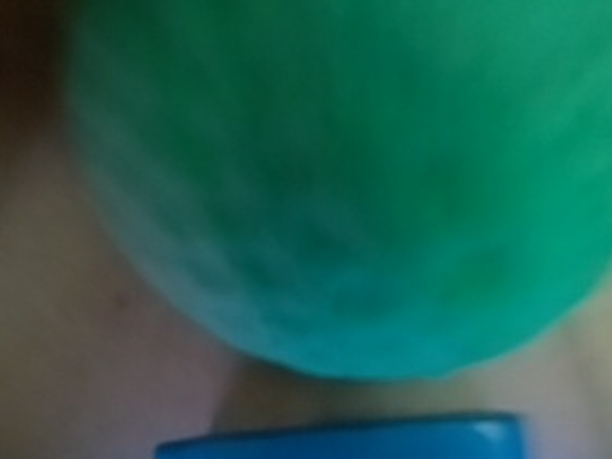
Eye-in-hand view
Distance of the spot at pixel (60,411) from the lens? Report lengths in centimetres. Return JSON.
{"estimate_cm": 7.3}
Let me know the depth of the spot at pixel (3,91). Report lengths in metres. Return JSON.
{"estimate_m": 0.077}
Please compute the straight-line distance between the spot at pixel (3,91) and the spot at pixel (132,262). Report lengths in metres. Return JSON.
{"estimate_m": 0.023}
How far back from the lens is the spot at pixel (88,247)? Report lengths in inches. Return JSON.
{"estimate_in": 2.9}
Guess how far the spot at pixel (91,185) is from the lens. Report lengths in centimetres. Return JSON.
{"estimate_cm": 7.5}
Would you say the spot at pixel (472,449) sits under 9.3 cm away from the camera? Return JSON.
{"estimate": true}
